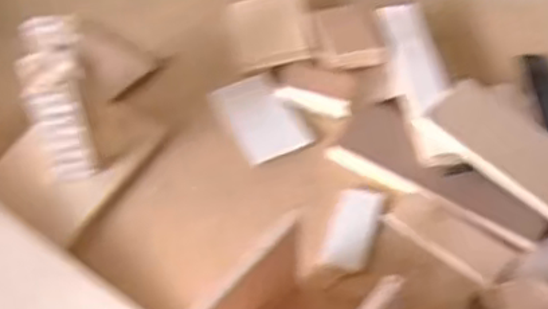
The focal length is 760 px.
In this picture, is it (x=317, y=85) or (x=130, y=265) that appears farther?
(x=317, y=85)

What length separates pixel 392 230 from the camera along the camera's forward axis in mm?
575

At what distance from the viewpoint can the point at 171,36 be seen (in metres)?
0.724

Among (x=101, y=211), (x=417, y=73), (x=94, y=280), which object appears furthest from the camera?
(x=417, y=73)

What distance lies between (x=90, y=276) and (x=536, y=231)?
0.329 meters

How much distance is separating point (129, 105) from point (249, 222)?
0.515ft

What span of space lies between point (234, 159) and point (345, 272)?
142 mm

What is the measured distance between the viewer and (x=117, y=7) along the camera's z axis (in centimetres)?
77.3

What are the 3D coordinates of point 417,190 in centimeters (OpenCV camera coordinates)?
(11.2, 2.8, 59.1)

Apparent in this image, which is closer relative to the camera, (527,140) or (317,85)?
(527,140)

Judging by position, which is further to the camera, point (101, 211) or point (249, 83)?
point (249, 83)

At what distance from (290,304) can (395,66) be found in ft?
0.806

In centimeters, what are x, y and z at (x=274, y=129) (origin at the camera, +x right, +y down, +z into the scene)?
(0.1, -2.1, 64.5)

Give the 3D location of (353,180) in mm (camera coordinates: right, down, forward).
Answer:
(64, 21, 608)

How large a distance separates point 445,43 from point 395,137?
0.672 ft

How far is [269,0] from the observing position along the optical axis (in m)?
0.715

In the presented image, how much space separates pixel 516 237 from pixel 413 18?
233 millimetres

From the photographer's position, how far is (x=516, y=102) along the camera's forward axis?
62.7 cm

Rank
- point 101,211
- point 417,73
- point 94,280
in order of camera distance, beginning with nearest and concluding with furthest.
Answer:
point 94,280, point 101,211, point 417,73

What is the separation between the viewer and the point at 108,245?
56.9 cm

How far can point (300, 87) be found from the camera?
0.666m

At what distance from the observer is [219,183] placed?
61.5 centimetres

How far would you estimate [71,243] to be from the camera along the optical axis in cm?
56.8
